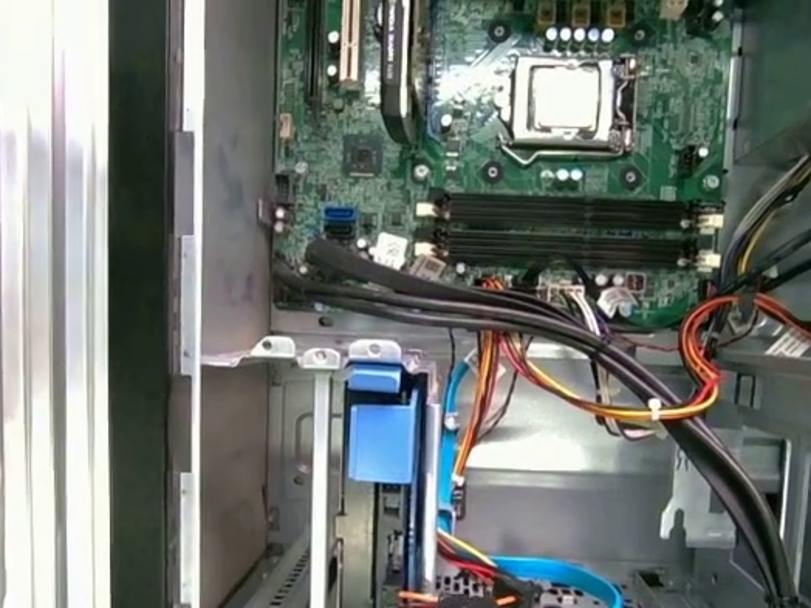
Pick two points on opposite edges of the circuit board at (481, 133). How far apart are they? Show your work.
Physical span: about 24.6 cm
Opposite edges: (277, 133), (725, 133)
Span in pixels = 725 - 277 = 448 px
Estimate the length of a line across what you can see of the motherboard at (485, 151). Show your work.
Physical span: about 24.6 cm
Opposite edges: (277, 139), (722, 165)
Span in pixels = sqrt((722 - 277)^2 + (165 - 139)^2) = 446 px
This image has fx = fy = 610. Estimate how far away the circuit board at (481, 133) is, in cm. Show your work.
Distance = focal length * physical span / span in pixels = 610 * 24.6 / 448 = 33.5 cm
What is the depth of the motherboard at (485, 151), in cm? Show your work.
Distance = focal length * physical span / span in pixels = 610 * 24.6 / 446 = 33.6 cm
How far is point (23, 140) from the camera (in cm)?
36.6
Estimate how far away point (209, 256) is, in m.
0.270
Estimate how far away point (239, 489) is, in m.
0.311
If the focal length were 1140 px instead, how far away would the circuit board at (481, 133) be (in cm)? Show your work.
Distance = focal length * physical span / span in pixels = 1140 * 24.6 / 448 = 62.6 cm
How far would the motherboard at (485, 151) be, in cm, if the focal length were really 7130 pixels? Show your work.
Distance = focal length * physical span / span in pixels = 7130 * 24.6 / 446 = 393.3 cm
